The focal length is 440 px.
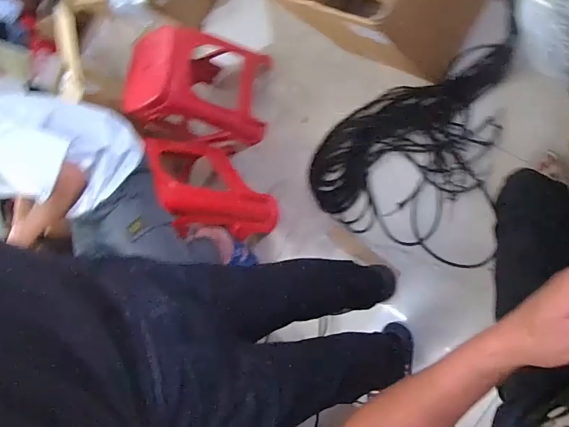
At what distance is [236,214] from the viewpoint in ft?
4.27

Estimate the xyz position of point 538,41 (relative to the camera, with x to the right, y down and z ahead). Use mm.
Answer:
(505, -362, 750)

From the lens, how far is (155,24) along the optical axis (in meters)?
1.72

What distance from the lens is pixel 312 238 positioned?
131.1 cm

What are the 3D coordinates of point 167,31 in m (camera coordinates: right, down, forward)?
(-0.380, -0.506, 1.202)

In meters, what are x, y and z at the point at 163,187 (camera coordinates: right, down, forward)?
(-0.356, -0.066, 1.245)

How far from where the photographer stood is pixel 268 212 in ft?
4.47

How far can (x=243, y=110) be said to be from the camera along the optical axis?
140.7cm

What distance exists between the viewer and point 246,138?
4.981 feet

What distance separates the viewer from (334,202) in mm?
1286

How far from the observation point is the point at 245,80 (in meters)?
1.44

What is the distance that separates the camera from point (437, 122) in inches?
43.34

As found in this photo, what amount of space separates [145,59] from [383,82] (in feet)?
2.41
